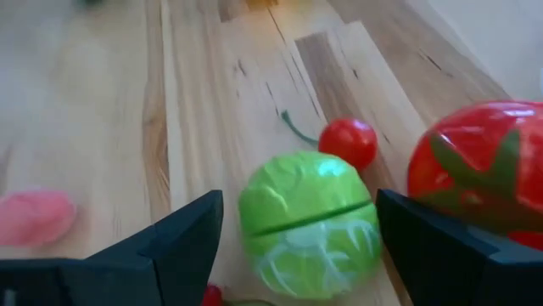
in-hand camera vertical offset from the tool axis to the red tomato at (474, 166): up: 1.0 inches
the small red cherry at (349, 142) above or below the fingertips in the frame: above
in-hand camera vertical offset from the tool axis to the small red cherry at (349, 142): up: 0.8 inches
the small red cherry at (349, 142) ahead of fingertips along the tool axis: 0.5 inches
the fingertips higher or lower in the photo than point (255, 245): higher
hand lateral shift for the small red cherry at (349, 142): right: 0.8 inches
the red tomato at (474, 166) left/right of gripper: right
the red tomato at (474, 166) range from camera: 3.1 inches
